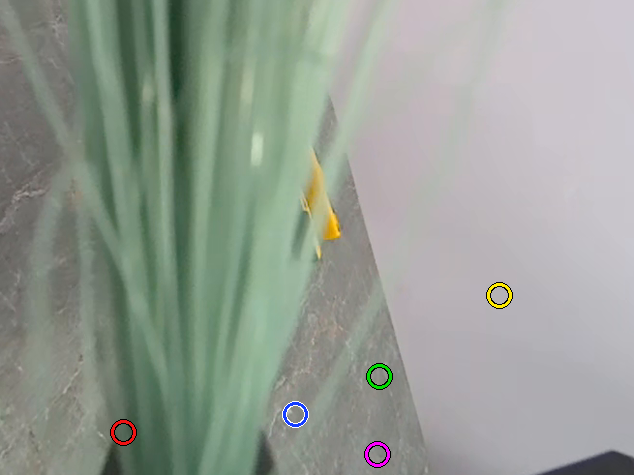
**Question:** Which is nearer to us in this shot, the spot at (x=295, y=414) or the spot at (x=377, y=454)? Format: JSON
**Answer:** {"estimate": "spot at (x=295, y=414)"}

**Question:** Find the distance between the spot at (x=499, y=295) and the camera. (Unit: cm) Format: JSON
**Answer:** {"estimate_cm": 63.8}

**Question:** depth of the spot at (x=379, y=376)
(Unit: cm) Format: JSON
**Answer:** {"estimate_cm": 56.2}

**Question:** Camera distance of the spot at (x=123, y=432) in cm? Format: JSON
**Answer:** {"estimate_cm": 7.2}

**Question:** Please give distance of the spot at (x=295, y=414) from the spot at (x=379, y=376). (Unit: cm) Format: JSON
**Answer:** {"estimate_cm": 13.3}

